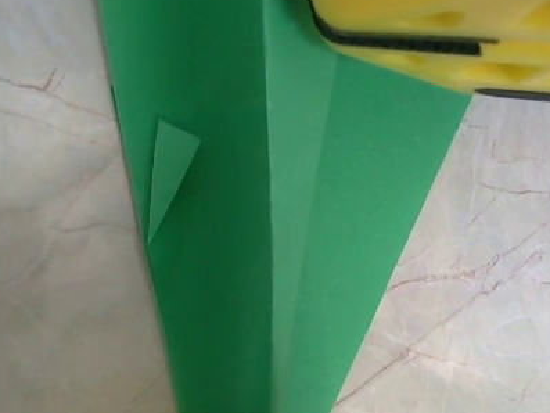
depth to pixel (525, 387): 14 cm.
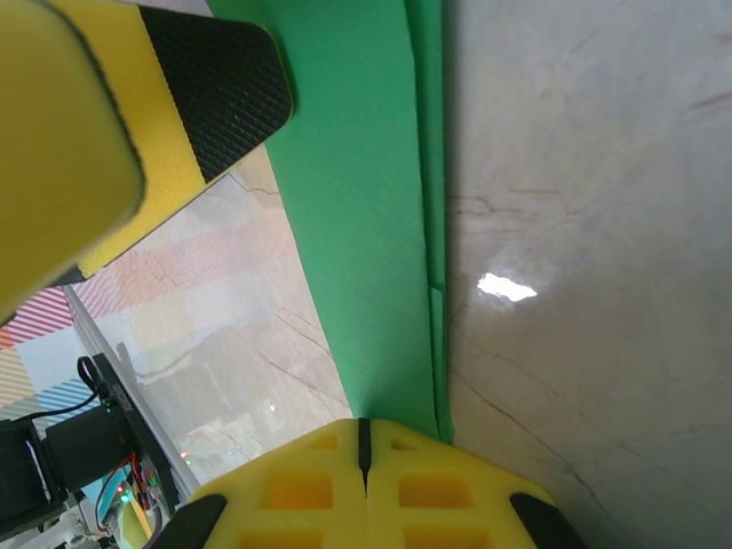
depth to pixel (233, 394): 16 cm.
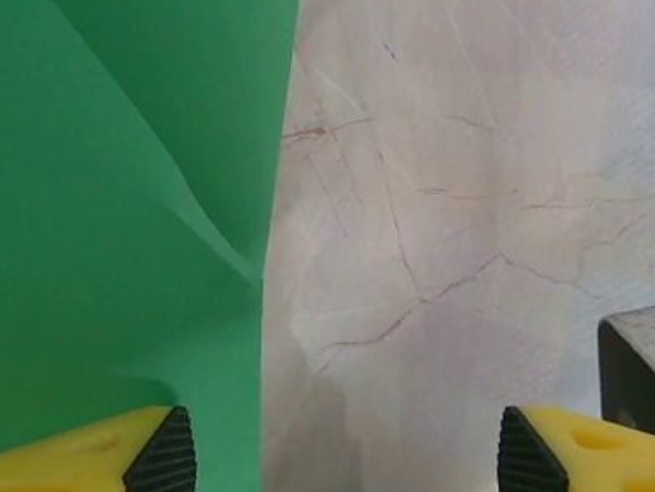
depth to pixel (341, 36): 12 cm.
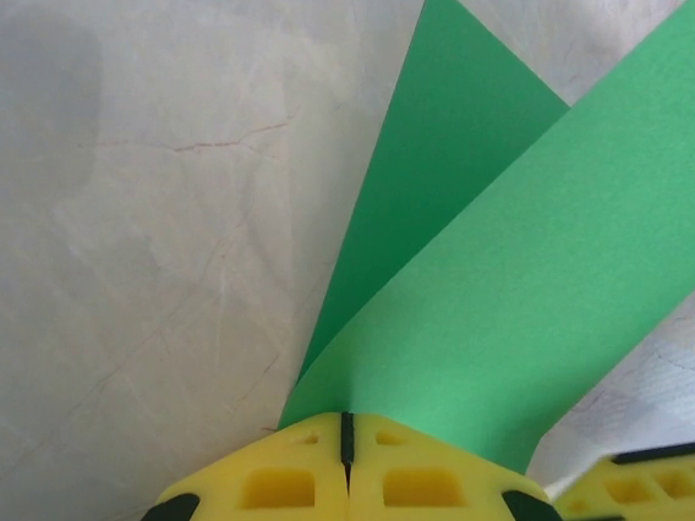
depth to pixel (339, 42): 7 cm.
